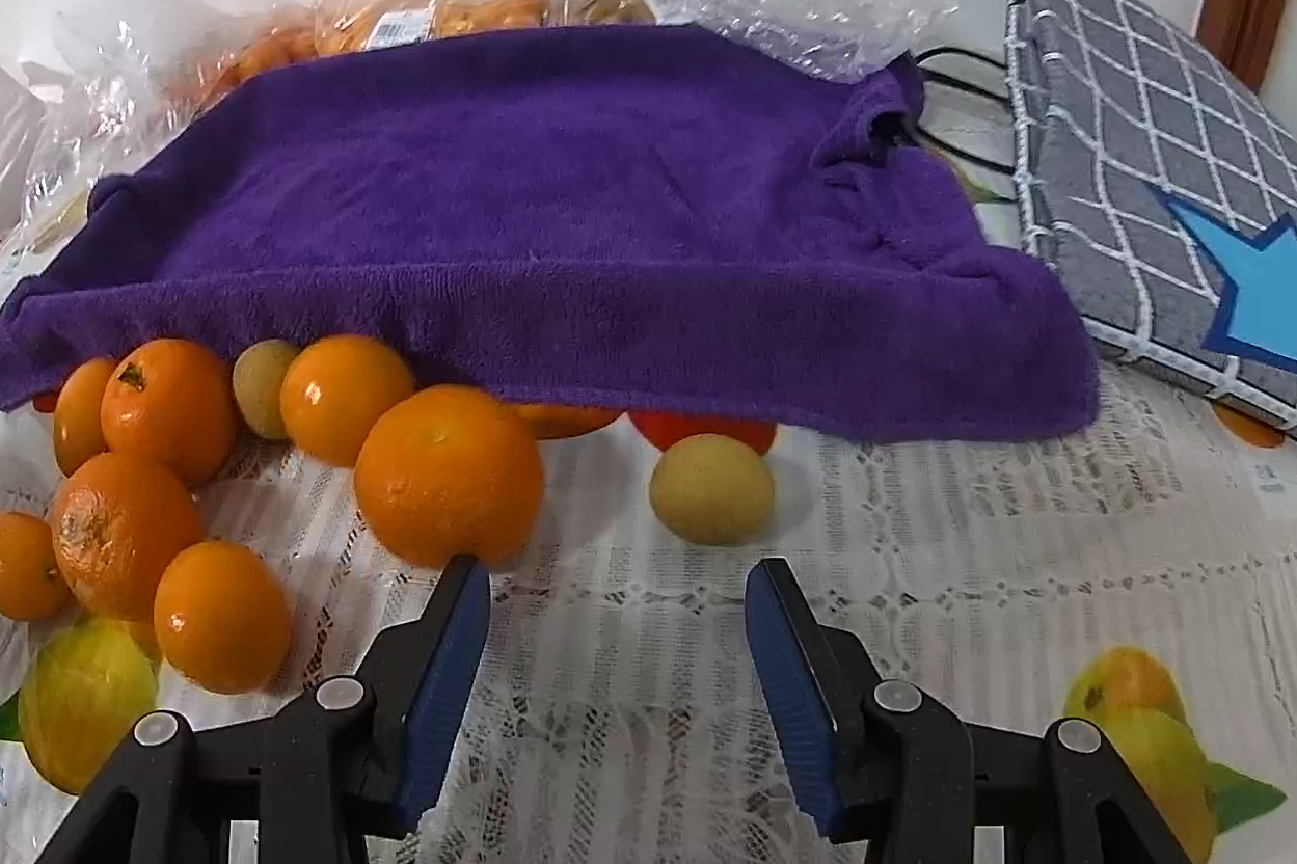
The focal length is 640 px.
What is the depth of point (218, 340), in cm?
15.8
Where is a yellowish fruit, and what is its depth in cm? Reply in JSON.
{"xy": [1124, 680], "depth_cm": 10.1}
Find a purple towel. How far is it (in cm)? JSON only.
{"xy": [604, 216], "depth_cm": 21.2}
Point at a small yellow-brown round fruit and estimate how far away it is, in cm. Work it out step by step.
Pixel: (708, 488)
Endpoints: (649, 489), (774, 489)
Size in the image = 774 - 649 = 125 px
Real size: about 2.6 cm
Distance = focal length * real size / size in the image = 640 * 2.6 / 125 = 13.3 cm
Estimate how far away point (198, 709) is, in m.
0.113
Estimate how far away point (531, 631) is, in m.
0.126
